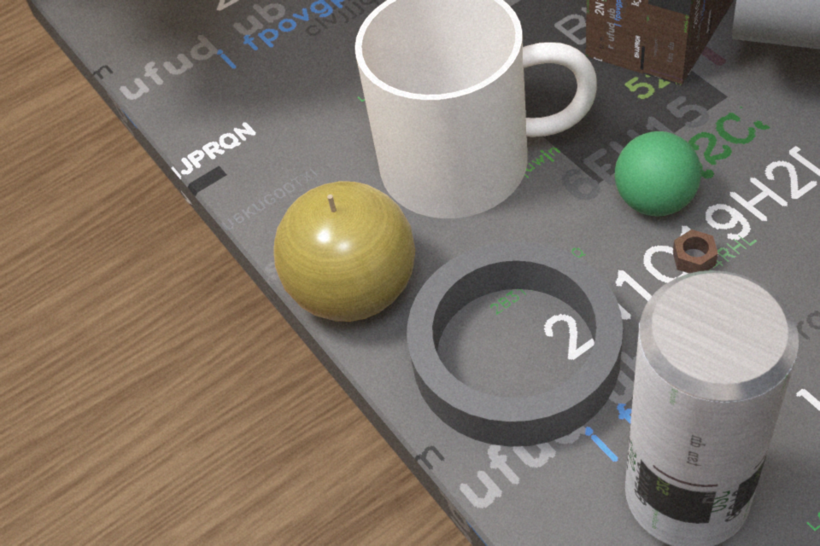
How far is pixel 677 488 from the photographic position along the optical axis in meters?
0.43

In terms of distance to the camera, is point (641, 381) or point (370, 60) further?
point (370, 60)

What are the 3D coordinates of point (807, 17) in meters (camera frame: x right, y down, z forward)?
(0.189, -0.122, 0.538)

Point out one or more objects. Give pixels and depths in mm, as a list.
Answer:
- ball (658,173): 551 mm

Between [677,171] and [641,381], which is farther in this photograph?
[677,171]

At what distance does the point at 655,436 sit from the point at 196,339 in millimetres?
1357

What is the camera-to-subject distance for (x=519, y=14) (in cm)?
68.5

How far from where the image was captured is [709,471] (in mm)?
414

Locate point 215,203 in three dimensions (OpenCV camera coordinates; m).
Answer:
(-0.107, -0.038, 0.623)

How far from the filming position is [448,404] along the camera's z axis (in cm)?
50.7

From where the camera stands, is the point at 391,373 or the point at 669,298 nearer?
the point at 669,298

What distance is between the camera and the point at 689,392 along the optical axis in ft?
1.23

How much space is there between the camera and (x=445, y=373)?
514mm

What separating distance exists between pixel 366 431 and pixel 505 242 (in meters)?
1.06

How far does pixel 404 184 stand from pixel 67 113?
1.58 meters

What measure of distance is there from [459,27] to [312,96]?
113 mm

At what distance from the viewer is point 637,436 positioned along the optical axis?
1.418 feet

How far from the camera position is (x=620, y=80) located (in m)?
0.64
